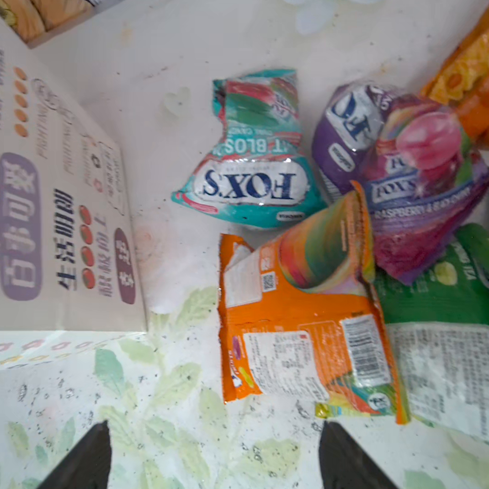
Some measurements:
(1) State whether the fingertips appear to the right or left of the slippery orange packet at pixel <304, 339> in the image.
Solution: left
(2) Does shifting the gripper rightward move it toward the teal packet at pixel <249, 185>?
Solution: yes
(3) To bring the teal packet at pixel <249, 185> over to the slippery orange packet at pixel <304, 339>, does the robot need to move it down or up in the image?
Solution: down
